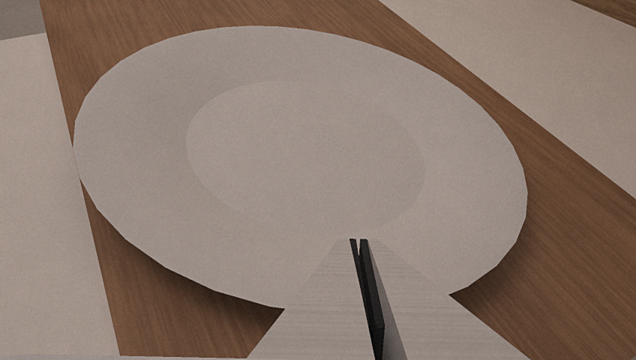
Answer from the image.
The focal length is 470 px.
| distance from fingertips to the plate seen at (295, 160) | 12.6 cm |
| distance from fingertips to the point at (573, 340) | 12.5 cm |
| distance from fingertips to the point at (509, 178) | 14.8 cm |
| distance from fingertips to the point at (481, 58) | 31.4 cm |
